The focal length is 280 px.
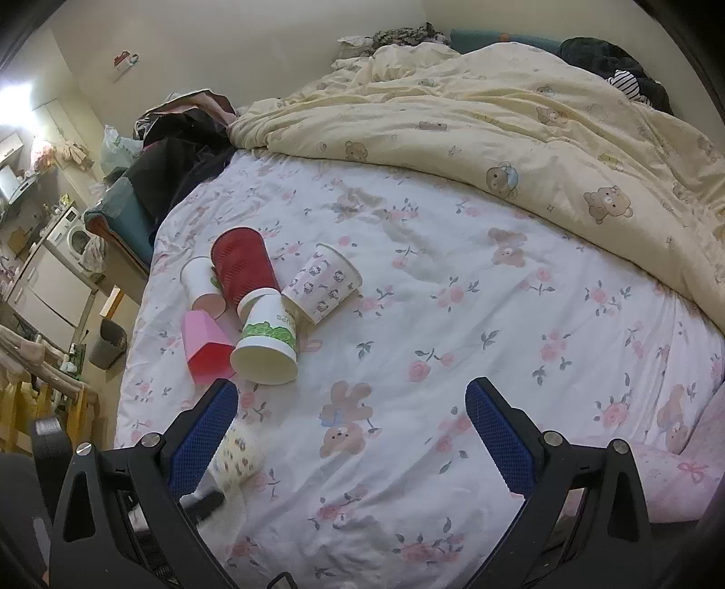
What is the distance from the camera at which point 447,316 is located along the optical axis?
10.94 inches

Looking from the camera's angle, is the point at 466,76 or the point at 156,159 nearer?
the point at 466,76

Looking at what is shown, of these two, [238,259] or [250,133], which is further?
[250,133]

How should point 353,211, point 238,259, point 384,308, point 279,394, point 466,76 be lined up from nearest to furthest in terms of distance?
point 279,394, point 384,308, point 238,259, point 353,211, point 466,76

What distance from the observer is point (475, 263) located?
0.299 meters

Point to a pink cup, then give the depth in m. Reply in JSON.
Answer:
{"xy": [205, 349], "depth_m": 0.277}

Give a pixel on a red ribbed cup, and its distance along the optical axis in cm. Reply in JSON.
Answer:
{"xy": [242, 265], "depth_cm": 33.4}

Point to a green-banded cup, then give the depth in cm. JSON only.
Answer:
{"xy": [268, 345], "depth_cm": 25.2}

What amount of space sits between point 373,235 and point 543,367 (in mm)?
279

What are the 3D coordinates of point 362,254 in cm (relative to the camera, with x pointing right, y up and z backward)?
(1.5, 6.3, -37.4)

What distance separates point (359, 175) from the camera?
0.481 meters

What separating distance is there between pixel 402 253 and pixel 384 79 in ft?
2.999

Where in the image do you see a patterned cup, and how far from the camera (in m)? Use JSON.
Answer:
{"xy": [323, 282], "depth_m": 0.291}

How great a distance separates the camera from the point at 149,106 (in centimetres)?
100.2

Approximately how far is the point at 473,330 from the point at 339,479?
188mm

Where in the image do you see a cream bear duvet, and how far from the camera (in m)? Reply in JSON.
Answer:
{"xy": [521, 135], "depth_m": 0.355}

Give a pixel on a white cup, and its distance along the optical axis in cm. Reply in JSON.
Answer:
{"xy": [198, 282], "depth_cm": 35.5}

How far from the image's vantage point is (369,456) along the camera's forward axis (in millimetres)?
215

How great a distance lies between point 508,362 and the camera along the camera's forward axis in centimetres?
22.3

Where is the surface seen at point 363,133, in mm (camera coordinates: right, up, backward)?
(22, 315, -455)

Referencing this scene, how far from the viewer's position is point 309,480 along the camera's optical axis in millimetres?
212

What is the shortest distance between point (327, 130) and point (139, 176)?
1.802ft

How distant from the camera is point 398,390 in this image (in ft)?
0.822
